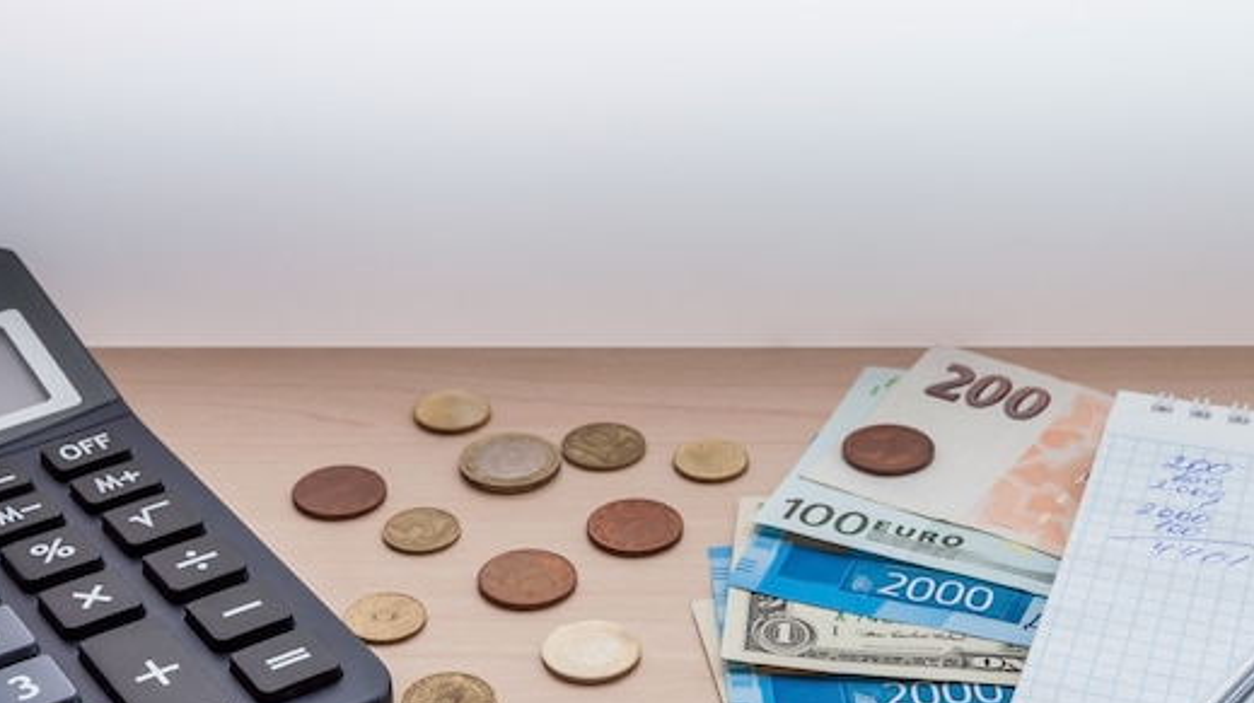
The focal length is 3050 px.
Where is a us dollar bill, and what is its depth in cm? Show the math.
Position in the image: (858, 643)
Edge pixels: (723, 624), (1020, 667)
Size in the image = √((1020 - 723)² + (667 - 624)²) = 300 px
Real size ≈ 6.8 cm
Depth = focal length × real size / size in the image = 3050 × 6.8 / 300 = 69.1 cm
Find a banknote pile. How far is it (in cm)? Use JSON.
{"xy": [902, 564], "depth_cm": 72.7}
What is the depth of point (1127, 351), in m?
0.830
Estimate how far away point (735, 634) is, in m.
0.696
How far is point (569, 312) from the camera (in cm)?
84.7
